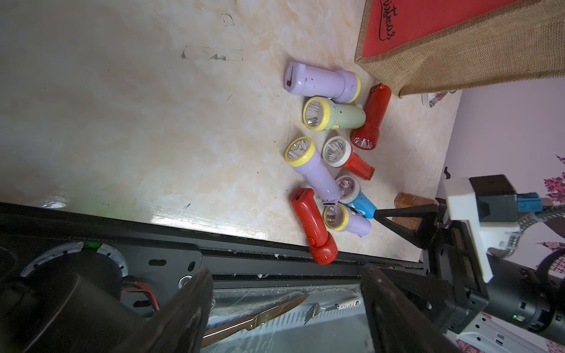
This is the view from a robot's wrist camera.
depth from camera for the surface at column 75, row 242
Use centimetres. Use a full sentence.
The surface at column 75, row 242 appears at a camera distance of 17.4 centimetres.
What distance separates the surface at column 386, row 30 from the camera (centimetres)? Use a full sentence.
The surface at column 386, row 30 sits 33.1 centimetres from the camera.
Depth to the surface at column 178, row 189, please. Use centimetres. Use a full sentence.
The estimated depth of the surface at column 178, row 189 from the camera is 21.7 centimetres.
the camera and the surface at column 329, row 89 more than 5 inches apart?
yep
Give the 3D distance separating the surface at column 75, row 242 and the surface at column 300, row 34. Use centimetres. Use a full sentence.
The 3D distance between the surface at column 75, row 242 and the surface at column 300, row 34 comes to 33.7 centimetres.
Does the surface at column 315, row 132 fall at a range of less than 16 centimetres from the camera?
nope
